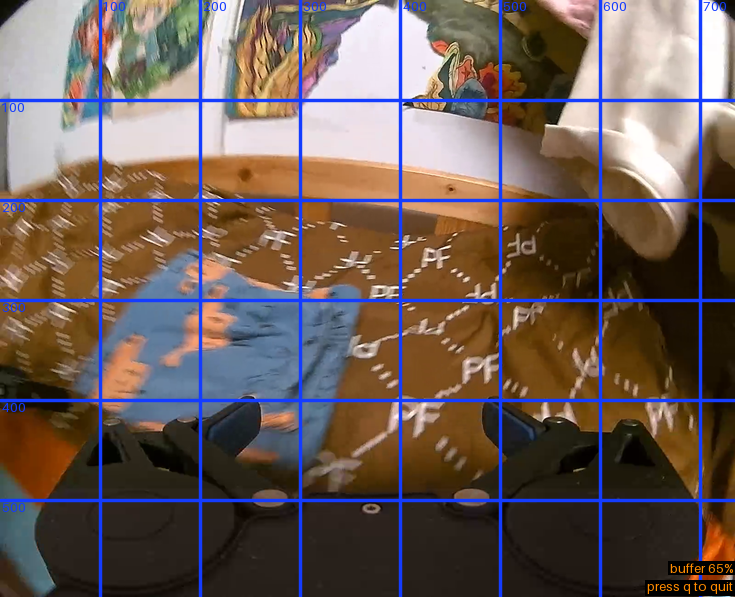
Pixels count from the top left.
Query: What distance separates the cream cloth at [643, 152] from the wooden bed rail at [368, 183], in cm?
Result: 34 cm.
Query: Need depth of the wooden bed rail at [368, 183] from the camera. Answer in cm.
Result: 43 cm.
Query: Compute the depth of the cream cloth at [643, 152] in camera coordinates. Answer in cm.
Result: 14 cm.
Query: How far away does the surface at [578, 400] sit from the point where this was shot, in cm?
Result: 21 cm.
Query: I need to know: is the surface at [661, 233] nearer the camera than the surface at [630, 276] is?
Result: Yes.
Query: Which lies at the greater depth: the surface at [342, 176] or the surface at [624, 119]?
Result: The surface at [342, 176].
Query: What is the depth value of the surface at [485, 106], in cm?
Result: 40 cm.
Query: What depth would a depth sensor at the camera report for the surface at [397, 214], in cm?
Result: 45 cm.
